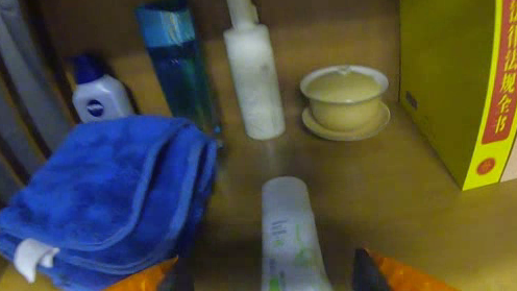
The small cup — how wide is it in reality? Roughly is fine. 7 centimetres
